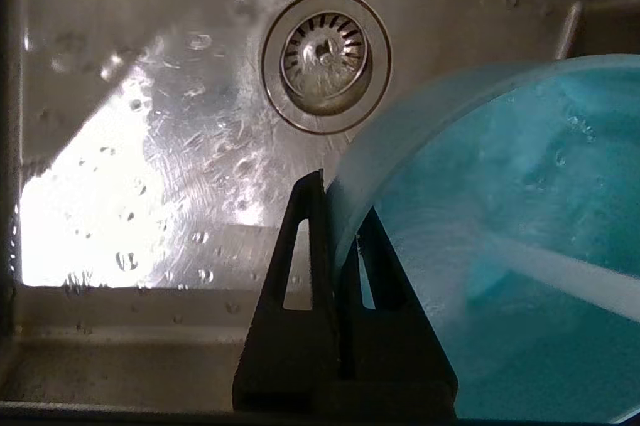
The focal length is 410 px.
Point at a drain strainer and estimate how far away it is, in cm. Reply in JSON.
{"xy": [327, 48], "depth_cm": 34.6}
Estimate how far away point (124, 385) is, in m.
0.335
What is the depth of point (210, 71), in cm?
32.7
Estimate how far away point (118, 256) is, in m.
0.353
